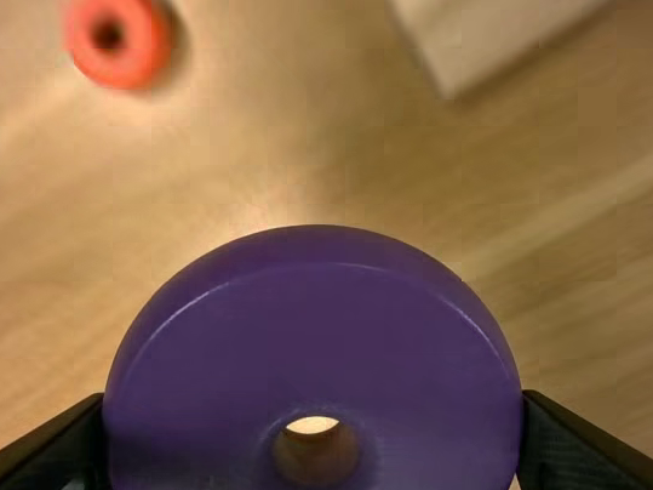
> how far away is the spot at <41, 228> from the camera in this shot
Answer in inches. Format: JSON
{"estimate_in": 8.9}
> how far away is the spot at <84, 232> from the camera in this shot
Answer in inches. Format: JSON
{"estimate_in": 8.8}
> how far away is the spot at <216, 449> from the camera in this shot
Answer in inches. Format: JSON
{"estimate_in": 3.1}
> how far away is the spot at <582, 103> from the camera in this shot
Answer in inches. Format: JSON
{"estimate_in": 7.7}
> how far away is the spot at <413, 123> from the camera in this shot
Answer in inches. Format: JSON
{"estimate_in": 8.0}
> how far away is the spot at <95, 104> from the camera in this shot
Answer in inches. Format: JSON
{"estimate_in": 8.3}
